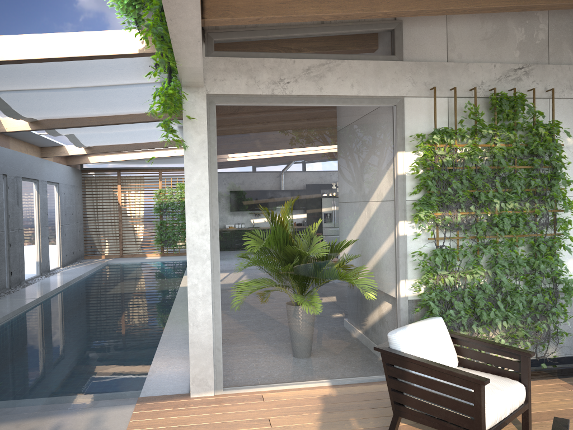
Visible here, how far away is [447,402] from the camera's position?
124 inches

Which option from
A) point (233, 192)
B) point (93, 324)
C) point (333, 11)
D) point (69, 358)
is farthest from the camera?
point (93, 324)

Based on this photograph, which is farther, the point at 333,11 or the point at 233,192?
the point at 233,192

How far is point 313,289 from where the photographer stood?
456 cm

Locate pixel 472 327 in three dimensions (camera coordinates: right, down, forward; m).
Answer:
(1.71, 1.04, 4.56)

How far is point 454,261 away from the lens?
454cm

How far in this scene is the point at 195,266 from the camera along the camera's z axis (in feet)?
14.2

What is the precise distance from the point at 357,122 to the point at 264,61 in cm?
101

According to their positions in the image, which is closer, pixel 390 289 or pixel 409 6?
pixel 409 6

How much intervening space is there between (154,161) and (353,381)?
14.2 m

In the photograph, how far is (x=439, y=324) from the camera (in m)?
3.83

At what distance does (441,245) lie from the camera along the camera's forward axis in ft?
14.9

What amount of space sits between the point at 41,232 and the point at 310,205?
417 inches

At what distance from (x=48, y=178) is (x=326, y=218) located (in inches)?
447

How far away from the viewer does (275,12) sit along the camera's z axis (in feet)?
12.8

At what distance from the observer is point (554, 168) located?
472 cm

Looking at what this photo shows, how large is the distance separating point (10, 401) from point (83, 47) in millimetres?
3649

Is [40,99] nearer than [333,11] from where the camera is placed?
No

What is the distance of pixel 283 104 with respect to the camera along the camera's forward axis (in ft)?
14.7

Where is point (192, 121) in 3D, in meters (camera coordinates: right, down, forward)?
(-0.81, -0.81, 4.31)

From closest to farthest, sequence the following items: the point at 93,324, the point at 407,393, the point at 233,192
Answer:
the point at 407,393 → the point at 233,192 → the point at 93,324

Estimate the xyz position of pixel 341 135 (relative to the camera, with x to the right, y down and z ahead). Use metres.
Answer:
(0.50, -0.73, 4.58)

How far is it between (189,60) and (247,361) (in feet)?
8.59
